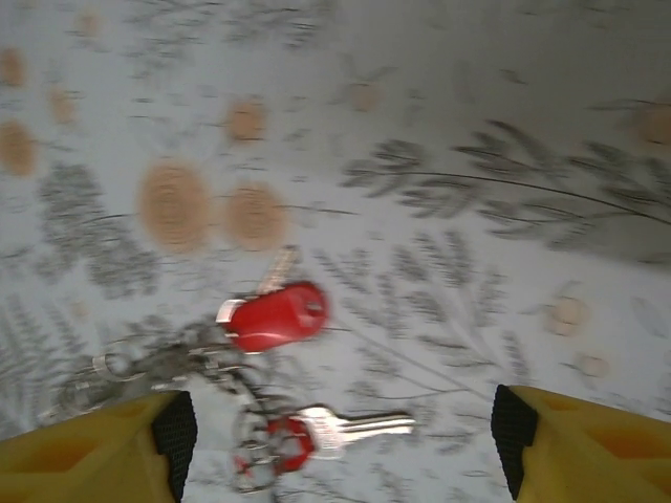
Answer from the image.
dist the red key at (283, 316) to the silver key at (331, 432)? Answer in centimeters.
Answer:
5.6 centimeters
